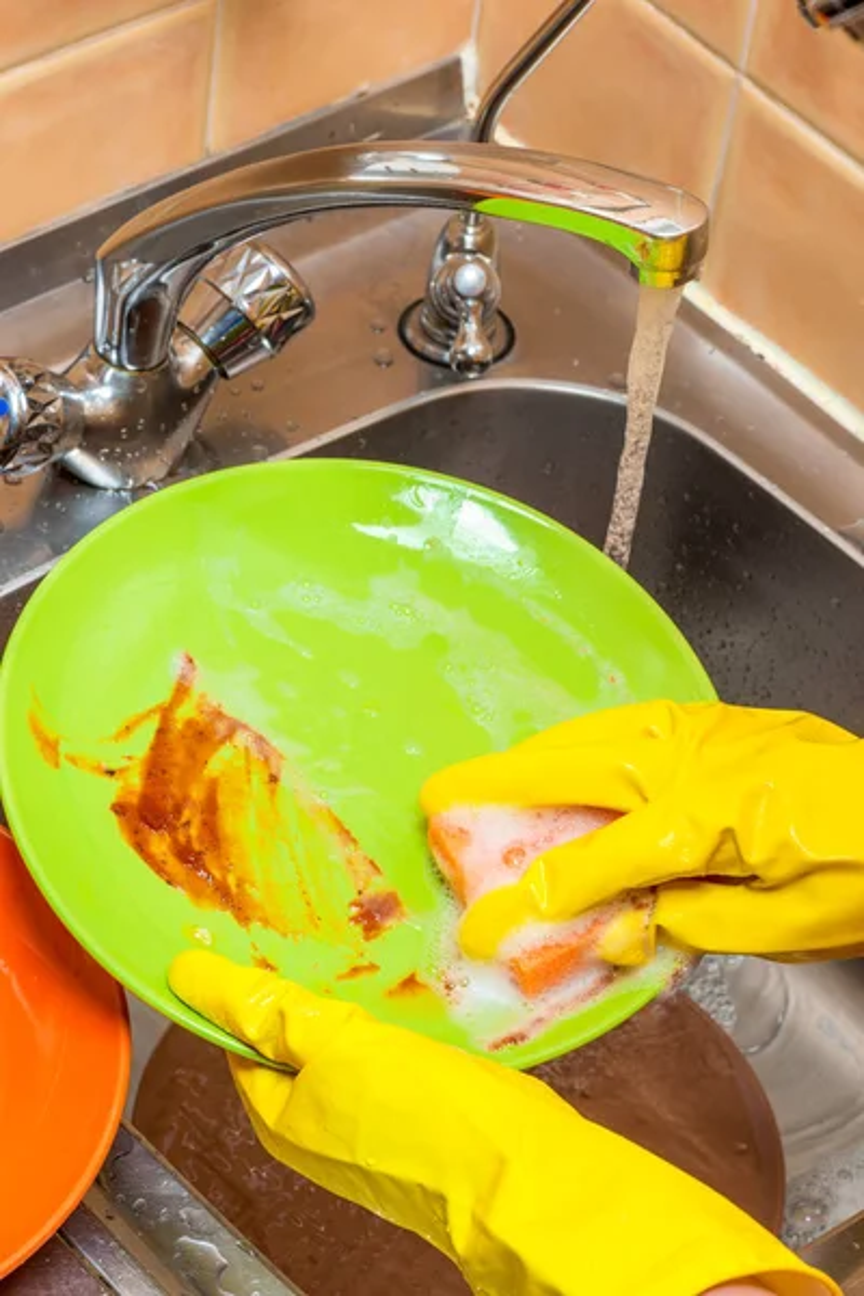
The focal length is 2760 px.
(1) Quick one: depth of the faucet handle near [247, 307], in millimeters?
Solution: roughly 1002 mm
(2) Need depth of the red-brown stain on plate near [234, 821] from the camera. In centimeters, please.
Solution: roughly 94.1 cm
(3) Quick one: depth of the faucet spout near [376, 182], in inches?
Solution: roughly 35.5 in
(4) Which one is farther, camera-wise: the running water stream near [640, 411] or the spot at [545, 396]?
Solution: the spot at [545, 396]
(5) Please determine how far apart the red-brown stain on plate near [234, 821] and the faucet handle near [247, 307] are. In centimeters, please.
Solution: roughly 19.3 cm
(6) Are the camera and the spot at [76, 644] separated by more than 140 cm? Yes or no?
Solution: no
